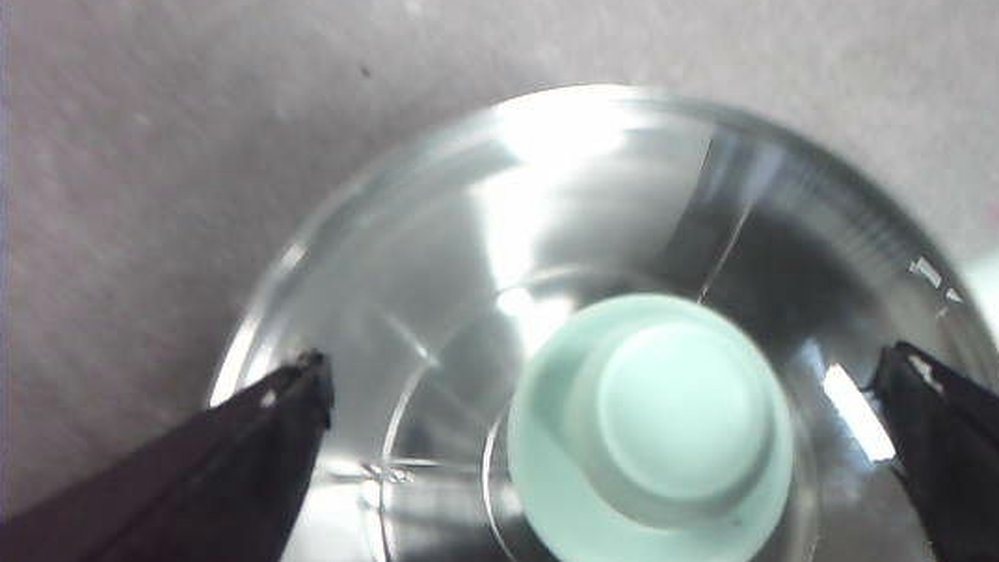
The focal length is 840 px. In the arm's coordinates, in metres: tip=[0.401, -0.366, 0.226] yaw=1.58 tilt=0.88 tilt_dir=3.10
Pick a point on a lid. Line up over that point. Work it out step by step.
Lid: pixel (562, 201)
Spot straight below the gripper: (613, 377)
Error right in the image ≈ -0.008 m
Error up in the image ≈ 0.056 m
Image right, in the arm's axes = (cos(yaw), sin(yaw)) = (cos(1.58), sin(1.58)) = (-0.009, 1.000)
Image up, in the arm's axes = (-sin(yaw), cos(yaw)) = (-1.000, -0.009)
Move = error right × image right + error up × image up = -0.008 × (-0.009, 1.000) + 0.056 × (-1.000, -0.009) = (-0.056, -0.009) m
Target = tip + move = (0.401, -0.366) + (-0.056, -0.009) = (0.345, -0.375) m
Distance to move = √((-0.056)² + (-0.009)²) = 0.057 m
Lined up before the move (within 0.02 m)? 0.057 ≥ 0.02, so no
